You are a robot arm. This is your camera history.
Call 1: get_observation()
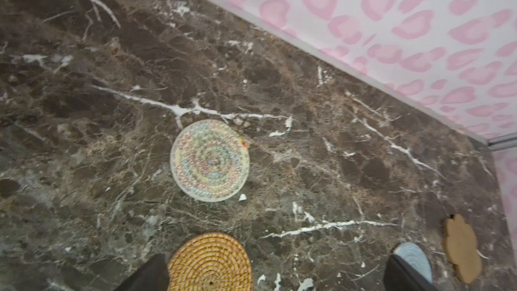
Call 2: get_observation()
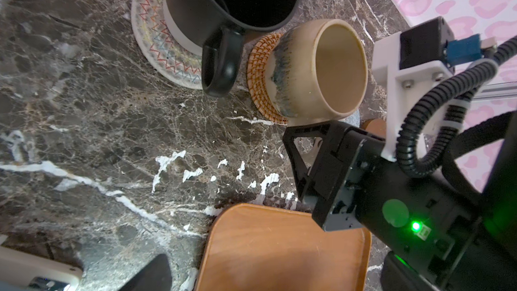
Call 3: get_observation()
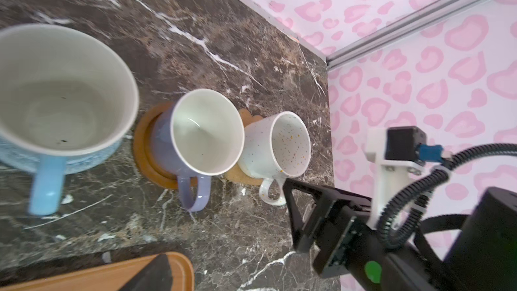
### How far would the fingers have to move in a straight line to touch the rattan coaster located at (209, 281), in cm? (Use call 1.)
21.5

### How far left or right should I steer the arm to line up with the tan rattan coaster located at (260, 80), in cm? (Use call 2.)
1.3 left

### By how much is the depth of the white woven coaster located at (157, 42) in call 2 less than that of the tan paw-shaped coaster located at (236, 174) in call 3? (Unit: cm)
15.8

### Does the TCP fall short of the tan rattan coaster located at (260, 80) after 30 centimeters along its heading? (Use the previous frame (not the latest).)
Nope.

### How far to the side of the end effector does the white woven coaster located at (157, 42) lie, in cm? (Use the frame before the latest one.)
10.3 left

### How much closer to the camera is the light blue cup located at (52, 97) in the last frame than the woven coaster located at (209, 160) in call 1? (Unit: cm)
8.5

